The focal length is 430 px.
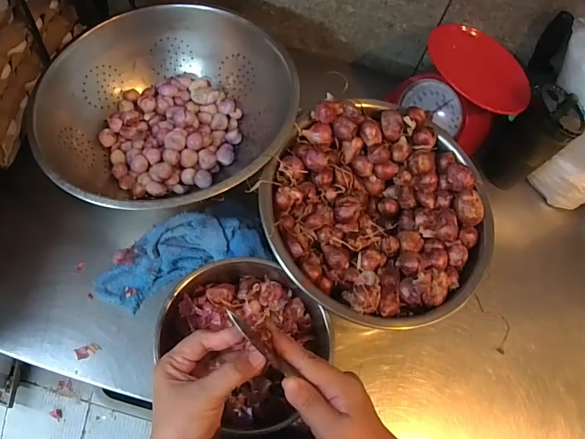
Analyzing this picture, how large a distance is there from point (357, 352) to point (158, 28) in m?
0.533

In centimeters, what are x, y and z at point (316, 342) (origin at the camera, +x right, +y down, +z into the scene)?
(2.8, 13.2, 44.8)

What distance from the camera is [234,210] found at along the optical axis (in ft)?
1.809

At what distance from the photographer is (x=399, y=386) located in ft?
1.685

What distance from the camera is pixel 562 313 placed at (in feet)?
1.932

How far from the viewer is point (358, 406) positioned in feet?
0.987

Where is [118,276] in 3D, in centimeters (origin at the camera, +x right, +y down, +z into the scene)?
(-22.1, 6.9, 50.5)

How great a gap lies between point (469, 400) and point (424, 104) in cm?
43.6

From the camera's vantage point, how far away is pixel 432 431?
0.500 meters

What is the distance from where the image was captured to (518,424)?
51.5 cm

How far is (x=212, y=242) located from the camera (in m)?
0.520

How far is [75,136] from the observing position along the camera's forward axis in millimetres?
528

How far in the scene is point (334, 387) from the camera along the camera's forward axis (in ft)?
1.008

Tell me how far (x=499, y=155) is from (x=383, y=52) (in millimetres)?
262

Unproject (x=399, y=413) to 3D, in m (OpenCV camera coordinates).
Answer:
(0.147, 0.245, 0.502)

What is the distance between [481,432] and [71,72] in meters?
0.765
